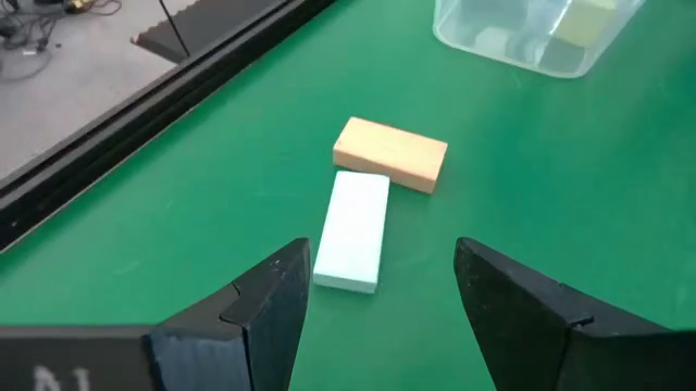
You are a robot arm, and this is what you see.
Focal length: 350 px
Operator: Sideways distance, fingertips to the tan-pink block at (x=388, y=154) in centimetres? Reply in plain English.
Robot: Roughly 1.1 centimetres right for the tan-pink block at (x=388, y=154).
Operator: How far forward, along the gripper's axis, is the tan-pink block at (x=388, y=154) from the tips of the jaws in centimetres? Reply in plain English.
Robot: About 9.9 centimetres, forward only.
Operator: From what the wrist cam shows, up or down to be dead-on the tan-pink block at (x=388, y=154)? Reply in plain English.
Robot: Move up in the image.
